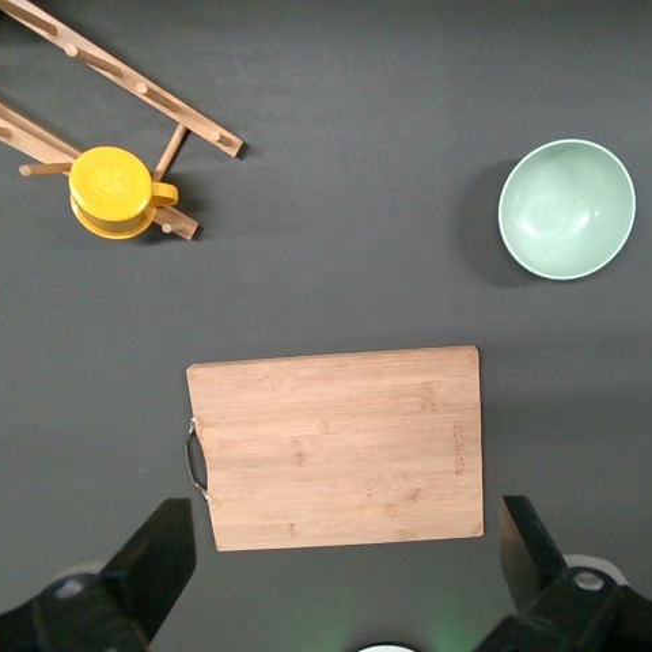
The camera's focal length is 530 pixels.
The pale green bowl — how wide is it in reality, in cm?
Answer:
13.4 cm.
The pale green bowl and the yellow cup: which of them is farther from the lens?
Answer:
The pale green bowl.
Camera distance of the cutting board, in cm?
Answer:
61.5 cm.
